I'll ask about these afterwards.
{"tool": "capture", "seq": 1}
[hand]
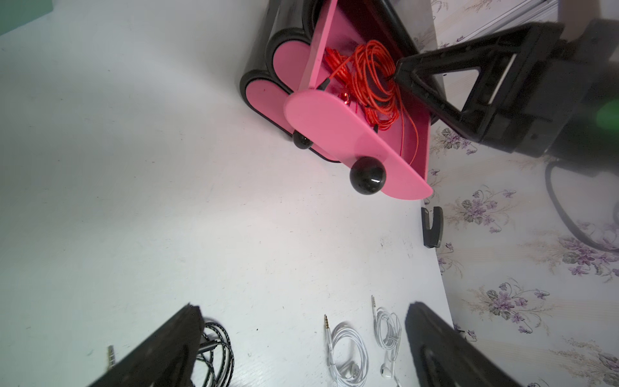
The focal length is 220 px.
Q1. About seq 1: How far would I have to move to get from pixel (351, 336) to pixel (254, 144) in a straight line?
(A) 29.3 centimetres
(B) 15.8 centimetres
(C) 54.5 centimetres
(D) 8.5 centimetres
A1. A

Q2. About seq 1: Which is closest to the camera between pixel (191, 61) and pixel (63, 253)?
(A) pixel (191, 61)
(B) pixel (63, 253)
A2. B

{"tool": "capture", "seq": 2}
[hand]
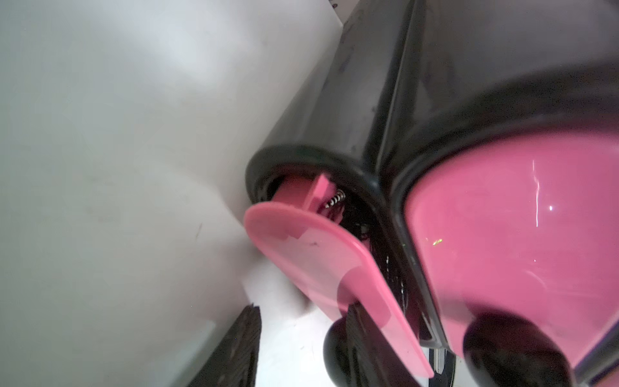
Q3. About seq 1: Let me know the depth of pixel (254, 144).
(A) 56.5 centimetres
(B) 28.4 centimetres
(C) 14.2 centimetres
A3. B

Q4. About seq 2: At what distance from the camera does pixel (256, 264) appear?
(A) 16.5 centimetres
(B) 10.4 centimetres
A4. B

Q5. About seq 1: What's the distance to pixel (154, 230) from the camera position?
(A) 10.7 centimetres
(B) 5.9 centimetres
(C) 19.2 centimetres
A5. C

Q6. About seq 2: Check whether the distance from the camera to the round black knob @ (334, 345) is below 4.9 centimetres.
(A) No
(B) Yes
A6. A

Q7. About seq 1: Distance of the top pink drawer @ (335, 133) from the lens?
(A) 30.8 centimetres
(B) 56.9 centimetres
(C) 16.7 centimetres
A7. C

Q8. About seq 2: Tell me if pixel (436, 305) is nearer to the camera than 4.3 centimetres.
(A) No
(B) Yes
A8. A

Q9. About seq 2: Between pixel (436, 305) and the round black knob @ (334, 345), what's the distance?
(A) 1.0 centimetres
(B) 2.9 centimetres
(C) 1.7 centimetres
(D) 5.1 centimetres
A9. D

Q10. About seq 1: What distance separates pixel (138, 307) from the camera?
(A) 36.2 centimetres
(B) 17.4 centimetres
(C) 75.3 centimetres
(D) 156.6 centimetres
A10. B

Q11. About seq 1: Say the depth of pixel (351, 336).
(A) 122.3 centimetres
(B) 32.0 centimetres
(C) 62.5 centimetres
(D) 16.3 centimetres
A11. B

